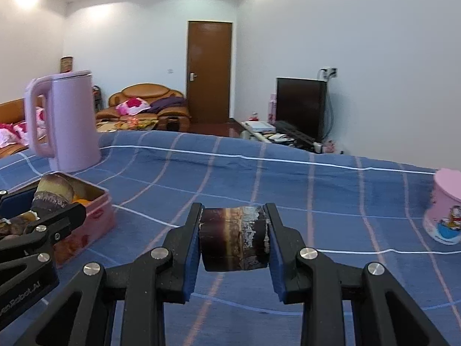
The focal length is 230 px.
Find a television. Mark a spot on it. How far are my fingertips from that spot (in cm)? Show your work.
Where the fingertips would meet: pixel (233, 213), depth ~ 12.9 cm
Television: pixel (299, 97), depth ~ 173.8 cm
Ahead = object depth - fingertip depth = 173.8 - 12.9 = 160.9 cm
Right of the fingertips ~ 54.6 cm
Down from the fingertips ~ -45.1 cm
Distance = sqrt(ahead**2 + right**2 + down**2) = sqrt(160.9**2 + 54.6**2 + (-45.1)**2) = 175.8 cm
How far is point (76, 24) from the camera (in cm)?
324.0
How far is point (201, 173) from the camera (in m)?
0.399
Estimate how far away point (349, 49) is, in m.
1.300
